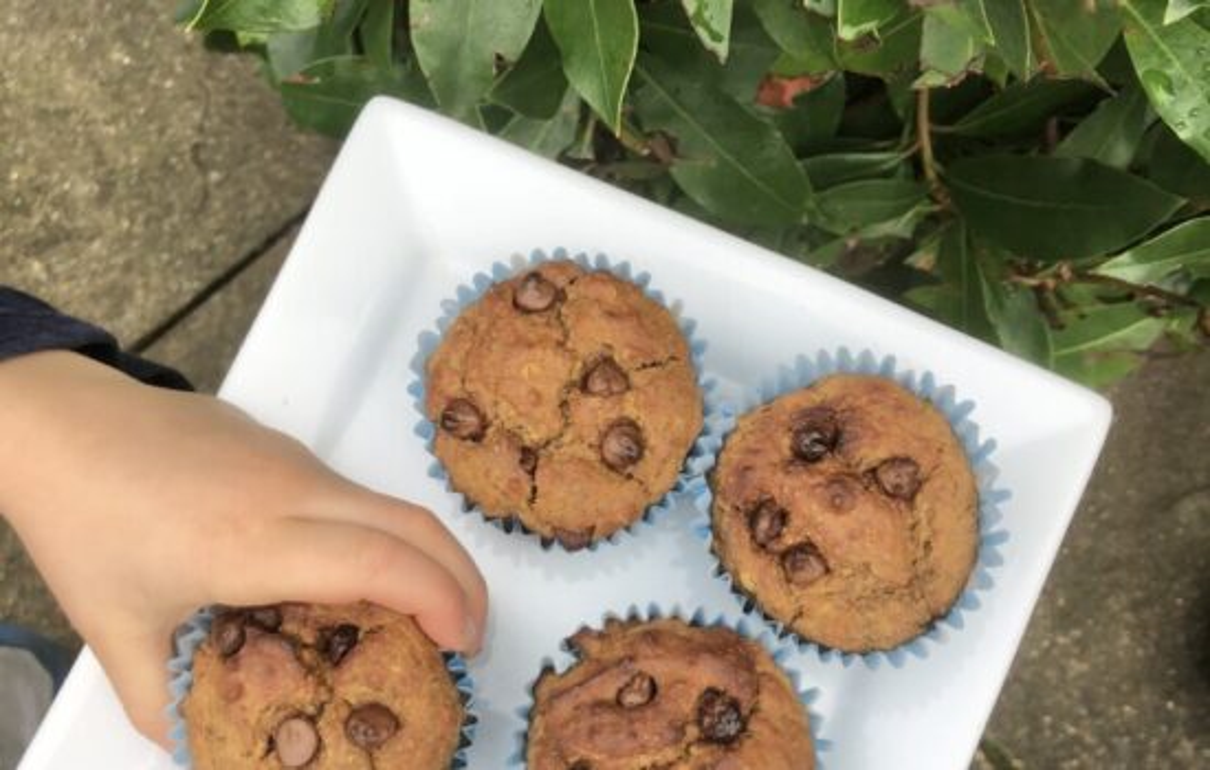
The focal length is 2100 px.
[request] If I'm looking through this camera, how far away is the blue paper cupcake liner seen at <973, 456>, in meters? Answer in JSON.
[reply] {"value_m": 0.515}
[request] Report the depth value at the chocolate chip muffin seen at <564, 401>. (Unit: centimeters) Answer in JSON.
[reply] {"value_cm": 51.5}
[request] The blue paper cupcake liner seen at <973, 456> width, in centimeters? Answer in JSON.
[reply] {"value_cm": 7.4}
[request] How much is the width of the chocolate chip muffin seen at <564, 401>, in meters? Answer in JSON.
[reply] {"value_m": 0.067}
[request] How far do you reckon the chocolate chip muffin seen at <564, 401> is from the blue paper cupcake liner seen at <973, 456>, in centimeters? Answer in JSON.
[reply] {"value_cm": 10.1}
